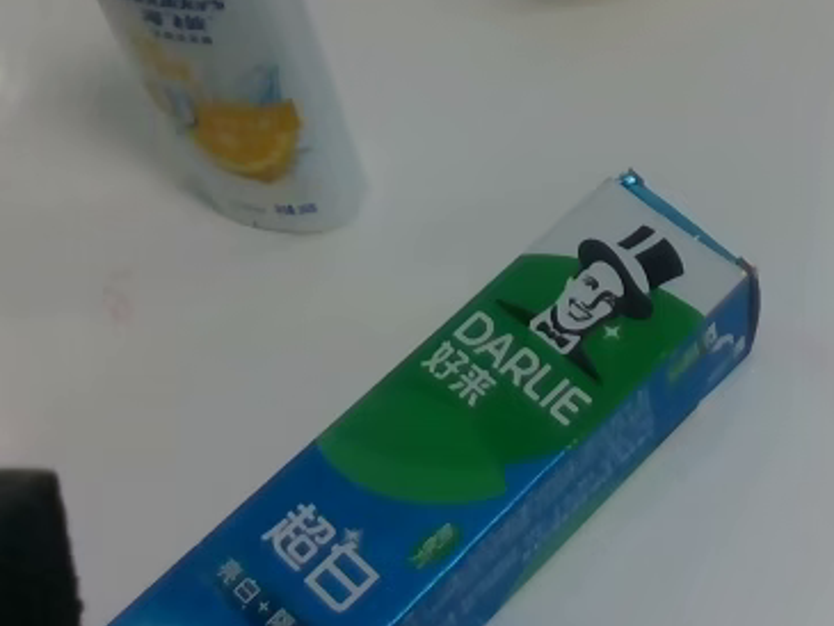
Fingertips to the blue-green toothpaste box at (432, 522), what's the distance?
approx. 10.0 in

